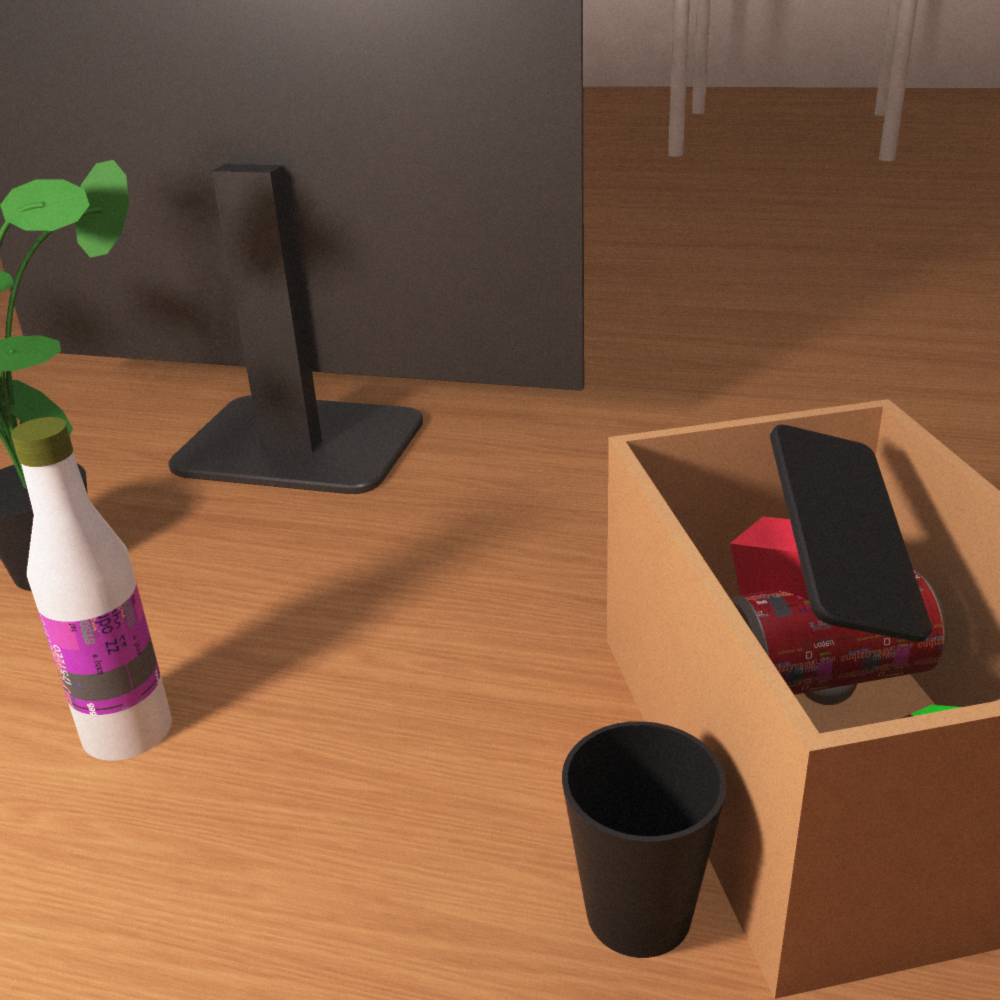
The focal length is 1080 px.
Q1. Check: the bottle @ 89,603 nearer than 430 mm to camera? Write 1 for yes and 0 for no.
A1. 0

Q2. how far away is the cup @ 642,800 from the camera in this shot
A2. The cup @ 642,800 sits 596 mm from the camera.

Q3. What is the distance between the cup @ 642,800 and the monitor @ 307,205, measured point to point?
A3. The segment joining the cup @ 642,800 and the monitor @ 307,205 has a length of 608 mm.

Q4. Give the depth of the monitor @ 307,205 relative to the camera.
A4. The monitor @ 307,205 lies at roughly 953 mm from the camera.

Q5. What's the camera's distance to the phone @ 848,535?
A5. The phone @ 848,535 has a depth from the camera of 631 mm.

